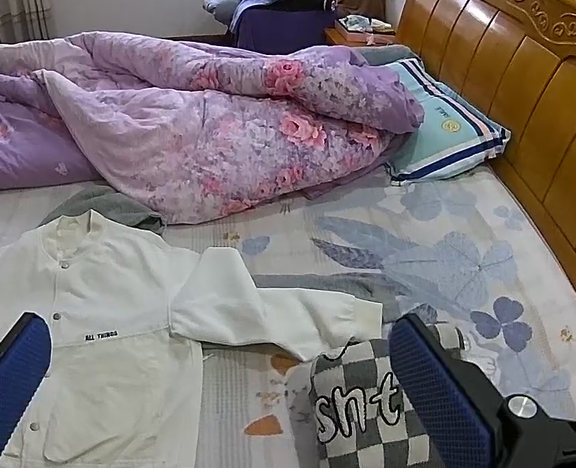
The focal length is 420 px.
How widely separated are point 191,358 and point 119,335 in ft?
0.464

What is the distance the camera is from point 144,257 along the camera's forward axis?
0.852 m

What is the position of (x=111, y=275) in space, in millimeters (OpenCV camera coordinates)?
(-354, 90, 805)

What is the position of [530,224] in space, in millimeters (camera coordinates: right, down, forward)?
(680, -12, 1042)

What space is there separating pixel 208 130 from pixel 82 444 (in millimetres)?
767

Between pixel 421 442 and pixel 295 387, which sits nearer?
pixel 421 442

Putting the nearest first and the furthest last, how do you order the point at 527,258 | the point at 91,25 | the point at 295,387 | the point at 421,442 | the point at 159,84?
the point at 421,442
the point at 295,387
the point at 527,258
the point at 159,84
the point at 91,25

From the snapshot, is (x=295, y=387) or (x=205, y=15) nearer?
(x=295, y=387)

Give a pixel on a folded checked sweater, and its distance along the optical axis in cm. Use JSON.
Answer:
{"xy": [369, 433], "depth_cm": 56.4}

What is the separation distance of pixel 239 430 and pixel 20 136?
99.1 cm

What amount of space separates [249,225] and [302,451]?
53.1 centimetres

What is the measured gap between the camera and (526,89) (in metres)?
1.032

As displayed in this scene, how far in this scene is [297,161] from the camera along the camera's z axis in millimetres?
987

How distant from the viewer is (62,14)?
2612 mm

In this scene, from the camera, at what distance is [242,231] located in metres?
0.964

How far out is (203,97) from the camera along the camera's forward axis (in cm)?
110.1

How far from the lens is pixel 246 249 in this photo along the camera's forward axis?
926mm

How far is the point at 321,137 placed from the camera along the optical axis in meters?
1.022
